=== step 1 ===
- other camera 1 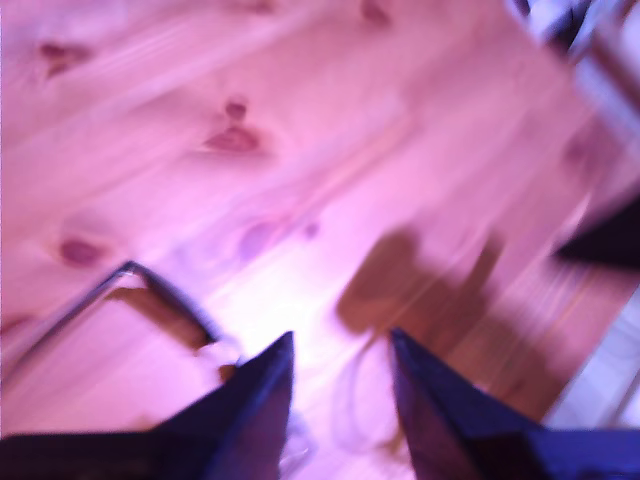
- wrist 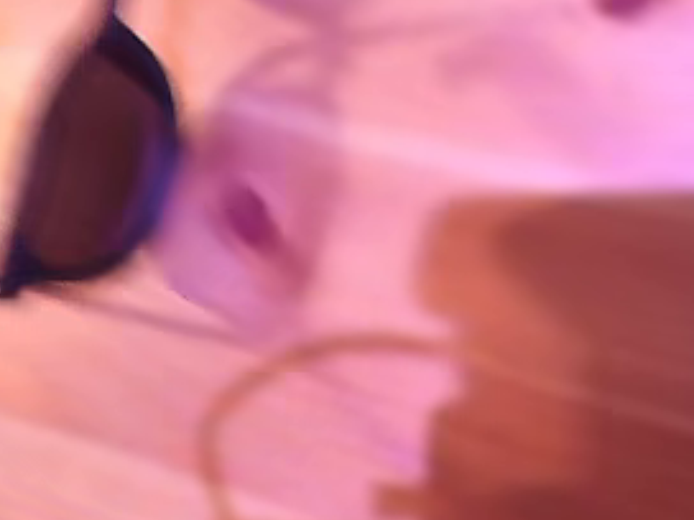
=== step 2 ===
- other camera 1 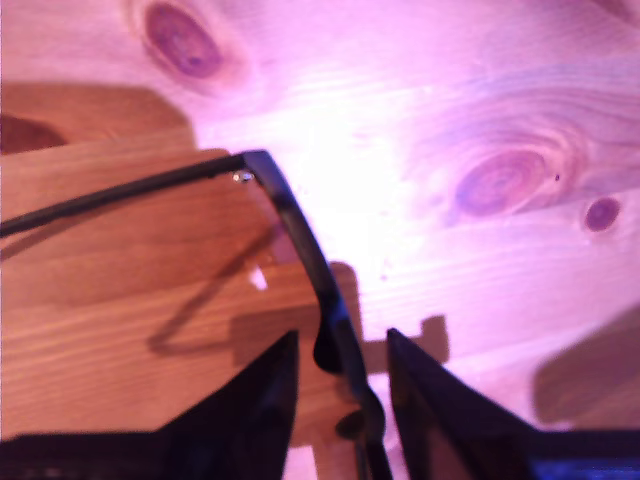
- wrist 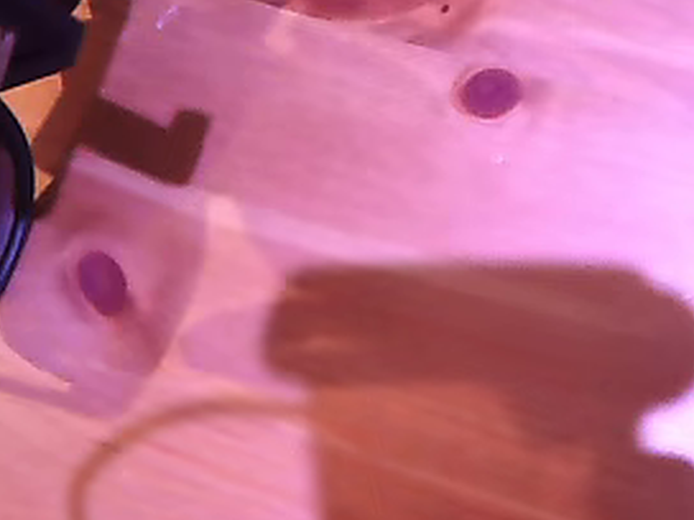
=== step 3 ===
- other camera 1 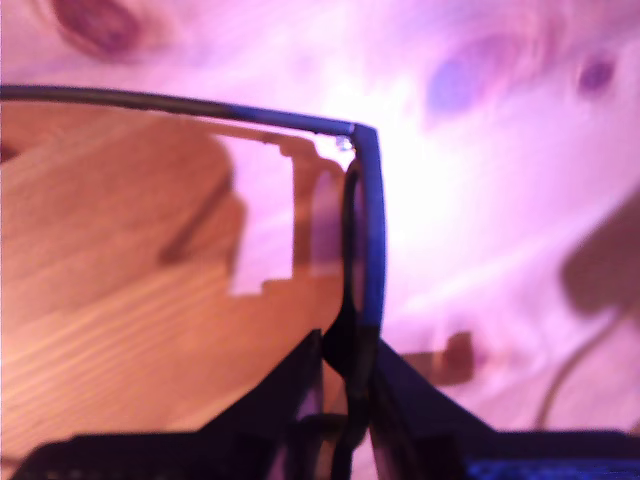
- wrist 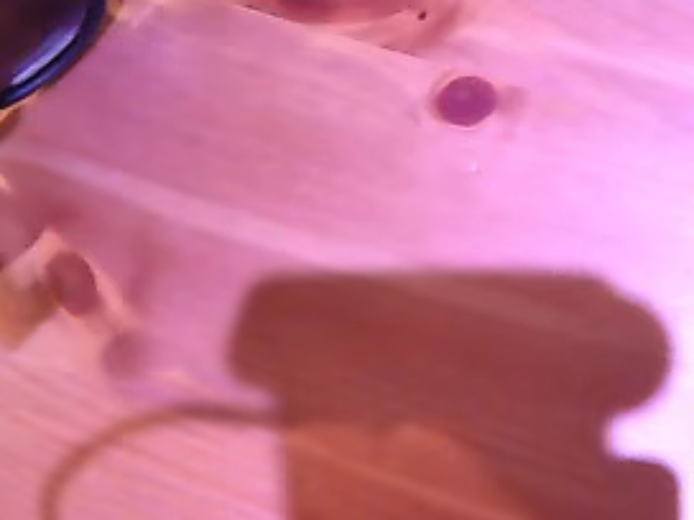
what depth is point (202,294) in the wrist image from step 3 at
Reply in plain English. The camera's distance to point (202,294) in the wrist image from step 3 comes out to 27 centimetres.
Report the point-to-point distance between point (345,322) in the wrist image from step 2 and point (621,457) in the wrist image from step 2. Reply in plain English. The distance of point (345,322) in the wrist image from step 2 from point (621,457) in the wrist image from step 2 is about 7 centimetres.
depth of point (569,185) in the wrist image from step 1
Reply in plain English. The estimated depth of point (569,185) in the wrist image from step 1 from the camera is 25 centimetres.
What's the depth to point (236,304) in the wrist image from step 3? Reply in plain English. Point (236,304) in the wrist image from step 3 lies at roughly 27 centimetres from the camera.
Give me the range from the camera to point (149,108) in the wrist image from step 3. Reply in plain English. From the look of it, point (149,108) in the wrist image from step 3 is 28 centimetres from the camera.
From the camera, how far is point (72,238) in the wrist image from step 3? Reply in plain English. The z-distance from the camera to point (72,238) in the wrist image from step 3 is 28 centimetres.
